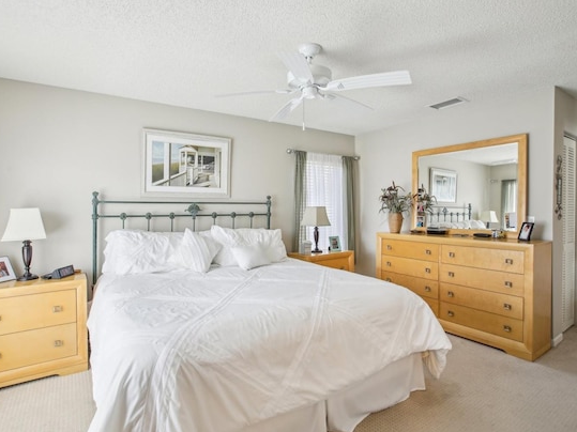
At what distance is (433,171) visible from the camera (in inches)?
165

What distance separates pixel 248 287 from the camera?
2.39 m

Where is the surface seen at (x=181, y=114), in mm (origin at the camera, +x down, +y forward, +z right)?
(-1175, 3625, -1246)

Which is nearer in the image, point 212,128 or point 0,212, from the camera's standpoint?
point 0,212

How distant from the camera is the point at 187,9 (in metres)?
1.85

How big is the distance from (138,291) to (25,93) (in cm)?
221

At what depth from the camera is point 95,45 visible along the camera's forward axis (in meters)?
2.23

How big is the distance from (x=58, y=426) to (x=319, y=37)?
3060 millimetres

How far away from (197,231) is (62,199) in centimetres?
138

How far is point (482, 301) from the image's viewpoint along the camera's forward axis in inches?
128

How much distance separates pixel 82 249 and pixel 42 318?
2.56 ft

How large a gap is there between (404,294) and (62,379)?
2.77 meters

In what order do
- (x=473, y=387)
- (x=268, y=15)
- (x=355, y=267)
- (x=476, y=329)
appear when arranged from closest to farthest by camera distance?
(x=268, y=15), (x=473, y=387), (x=476, y=329), (x=355, y=267)

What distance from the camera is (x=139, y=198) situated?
3.39 m

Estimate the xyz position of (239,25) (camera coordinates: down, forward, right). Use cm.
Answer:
(-122, 201, -32)

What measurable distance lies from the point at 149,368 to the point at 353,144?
15.1 feet

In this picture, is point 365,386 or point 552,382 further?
point 552,382

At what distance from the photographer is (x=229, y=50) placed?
233cm

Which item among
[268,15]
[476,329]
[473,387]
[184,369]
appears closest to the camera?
[184,369]

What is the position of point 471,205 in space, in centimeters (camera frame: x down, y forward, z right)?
(-12, 385, 218)

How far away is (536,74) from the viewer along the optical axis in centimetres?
284

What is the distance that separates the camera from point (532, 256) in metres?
2.89

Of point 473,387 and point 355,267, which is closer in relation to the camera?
point 473,387
